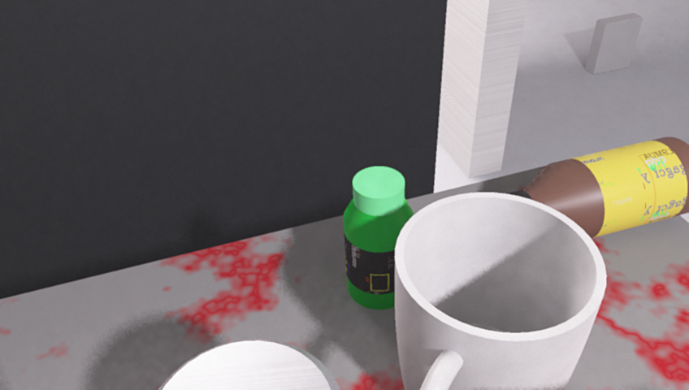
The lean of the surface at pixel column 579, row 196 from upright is 42 deg.
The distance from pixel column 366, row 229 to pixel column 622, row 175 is 18.1 cm.
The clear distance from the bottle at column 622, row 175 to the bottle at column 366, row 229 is 7.4 cm.
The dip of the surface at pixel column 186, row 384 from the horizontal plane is 0 deg.
